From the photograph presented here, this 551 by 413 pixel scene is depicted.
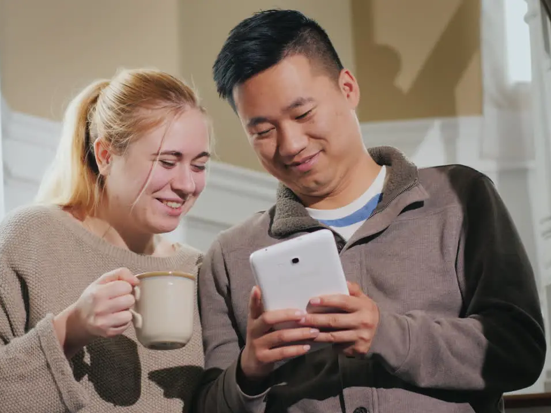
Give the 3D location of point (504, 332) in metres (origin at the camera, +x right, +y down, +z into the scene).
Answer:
(0.41, 0.22, 1.50)

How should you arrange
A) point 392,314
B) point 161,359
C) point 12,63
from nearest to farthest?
1. point 392,314
2. point 161,359
3. point 12,63

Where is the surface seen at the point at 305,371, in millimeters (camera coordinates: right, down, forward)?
(58, 315, 1612)

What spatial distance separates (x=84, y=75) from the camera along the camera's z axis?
105 inches

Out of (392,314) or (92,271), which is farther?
(92,271)

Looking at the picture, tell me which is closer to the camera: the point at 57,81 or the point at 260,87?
the point at 260,87

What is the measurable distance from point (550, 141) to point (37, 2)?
1621 millimetres

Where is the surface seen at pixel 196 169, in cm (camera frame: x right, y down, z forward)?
(-17, -8, 179)

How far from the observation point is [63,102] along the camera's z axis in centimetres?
258

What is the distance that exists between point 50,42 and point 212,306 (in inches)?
50.0

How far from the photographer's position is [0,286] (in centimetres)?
160

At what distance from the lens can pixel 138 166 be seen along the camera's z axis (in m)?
1.75

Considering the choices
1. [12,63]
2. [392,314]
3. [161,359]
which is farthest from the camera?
[12,63]

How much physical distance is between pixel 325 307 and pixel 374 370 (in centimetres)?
25

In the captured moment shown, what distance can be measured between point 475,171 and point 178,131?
62cm

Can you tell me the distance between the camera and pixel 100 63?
2689 millimetres

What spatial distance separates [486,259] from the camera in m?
1.58

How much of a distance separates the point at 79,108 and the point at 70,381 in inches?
27.0

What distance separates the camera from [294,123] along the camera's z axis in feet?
5.62

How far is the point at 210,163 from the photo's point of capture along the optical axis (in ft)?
8.77

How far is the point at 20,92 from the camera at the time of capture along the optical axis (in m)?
2.56

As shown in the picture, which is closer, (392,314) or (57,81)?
(392,314)

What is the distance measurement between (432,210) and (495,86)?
116 centimetres
